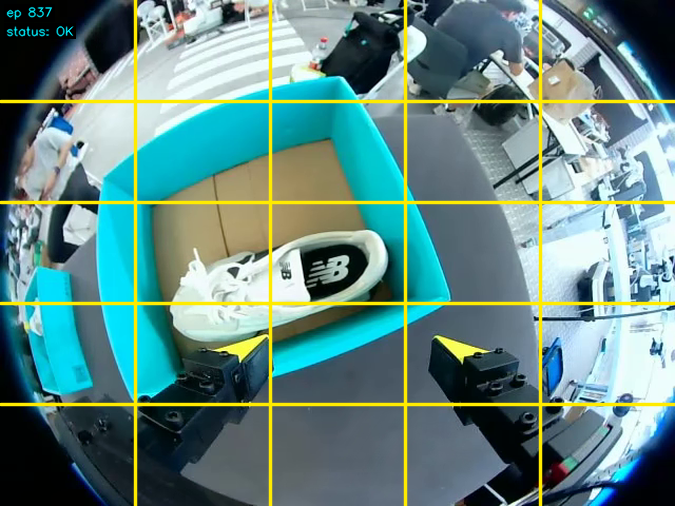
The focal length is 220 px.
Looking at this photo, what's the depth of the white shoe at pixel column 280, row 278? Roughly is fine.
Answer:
202 millimetres
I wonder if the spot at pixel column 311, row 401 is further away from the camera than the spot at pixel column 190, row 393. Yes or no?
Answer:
Yes
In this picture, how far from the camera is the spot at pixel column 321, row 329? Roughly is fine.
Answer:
274 millimetres
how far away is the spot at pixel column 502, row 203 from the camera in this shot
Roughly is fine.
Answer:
1373 millimetres
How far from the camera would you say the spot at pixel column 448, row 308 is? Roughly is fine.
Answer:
336 millimetres
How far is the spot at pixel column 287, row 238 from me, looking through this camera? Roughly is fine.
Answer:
308 millimetres
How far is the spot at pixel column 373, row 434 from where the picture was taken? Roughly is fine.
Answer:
281 millimetres
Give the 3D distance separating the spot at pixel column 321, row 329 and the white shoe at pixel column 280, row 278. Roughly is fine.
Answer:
106 millimetres
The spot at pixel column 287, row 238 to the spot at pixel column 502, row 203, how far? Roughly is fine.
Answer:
1678 millimetres
